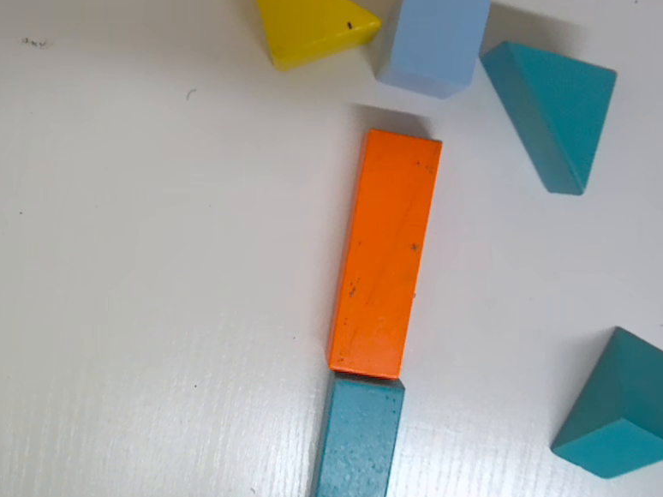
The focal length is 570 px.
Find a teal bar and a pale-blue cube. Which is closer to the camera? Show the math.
Teal bar: at (355, 488), depth: about 23.4 cm
Pale-blue cube: at (435, 34), depth: about 19.7 cm
Comparison: 19.7 < 23.4
Answer: pale-blue cube
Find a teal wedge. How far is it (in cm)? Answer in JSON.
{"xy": [555, 115], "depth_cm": 20.2}
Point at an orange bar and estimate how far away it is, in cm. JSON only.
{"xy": [385, 252], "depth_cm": 22.2}
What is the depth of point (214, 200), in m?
0.232
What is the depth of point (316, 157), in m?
0.231
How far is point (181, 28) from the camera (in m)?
0.223
